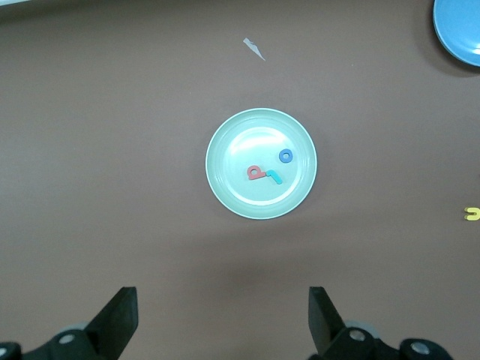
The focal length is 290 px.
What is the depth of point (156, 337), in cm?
56.8
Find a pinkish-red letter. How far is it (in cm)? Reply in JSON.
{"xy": [255, 173], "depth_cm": 53.8}
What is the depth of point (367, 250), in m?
0.542
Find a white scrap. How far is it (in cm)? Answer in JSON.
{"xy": [255, 49], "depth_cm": 53.4}
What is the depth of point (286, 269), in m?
0.550
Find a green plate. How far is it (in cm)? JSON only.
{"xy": [240, 143], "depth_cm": 53.6}
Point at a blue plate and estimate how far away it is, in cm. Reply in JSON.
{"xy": [459, 26], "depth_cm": 51.2}
